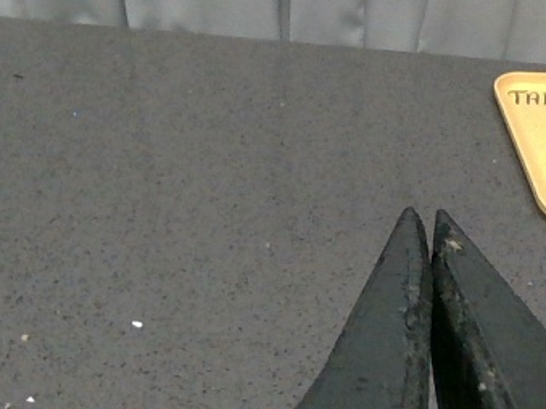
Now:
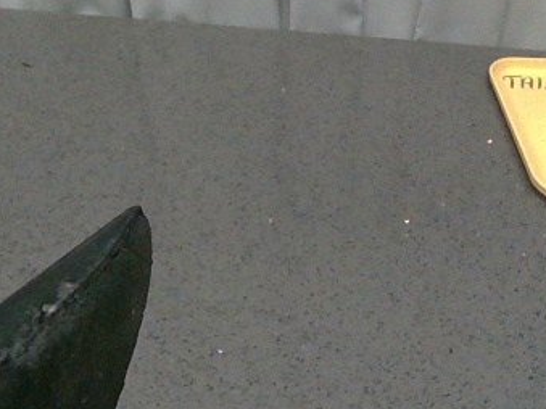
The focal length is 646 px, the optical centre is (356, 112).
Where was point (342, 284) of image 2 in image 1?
[341, 314]
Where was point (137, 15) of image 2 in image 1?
[133, 24]
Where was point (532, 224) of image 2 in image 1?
[539, 250]
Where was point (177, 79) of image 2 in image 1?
[174, 92]
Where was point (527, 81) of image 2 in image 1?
[533, 97]
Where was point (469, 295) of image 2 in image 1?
hidden
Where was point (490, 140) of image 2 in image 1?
[495, 160]
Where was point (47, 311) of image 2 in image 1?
on the gripper
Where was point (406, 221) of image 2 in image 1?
hidden
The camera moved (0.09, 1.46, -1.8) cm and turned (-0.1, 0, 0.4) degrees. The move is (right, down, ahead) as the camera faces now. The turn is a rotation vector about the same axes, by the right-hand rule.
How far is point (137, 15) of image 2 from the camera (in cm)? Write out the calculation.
Same point in image 1: (133, 24)
Lens distortion: small
Corrected for the turn = (133, 24) rotated by (0.1, 0, -0.4) degrees = (132, 24)
Shift in y = 24 - 15 = 9 px, too small to triangulate
Depth ≈ 75.6 cm
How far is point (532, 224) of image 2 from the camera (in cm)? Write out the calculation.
Same point in image 1: (539, 250)
Lens distortion: small
Corrected for the turn = (539, 250) rotated by (0.1, 0, -0.4) degrees = (540, 248)
Shift in y = 248 - 224 = 24 px
Pixels from centre = 248 - 112 = 136 px
Depth = (focal length · move down - pixels from centre · move ahead) / shift = (646 · 1.46 - 136 · (-1.8)) / 24 = (943.16 - (-244.8)) / 24 = 1187.96 / 24 = 49.5 cm
